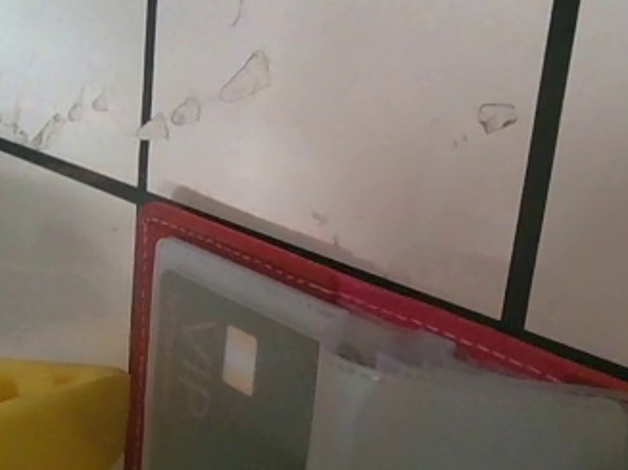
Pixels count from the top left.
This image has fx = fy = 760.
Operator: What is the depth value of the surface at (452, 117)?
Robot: It's 4.3 inches away.
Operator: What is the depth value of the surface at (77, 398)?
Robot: It's 6.7 inches away.
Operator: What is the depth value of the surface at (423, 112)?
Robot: It's 4.5 inches away.
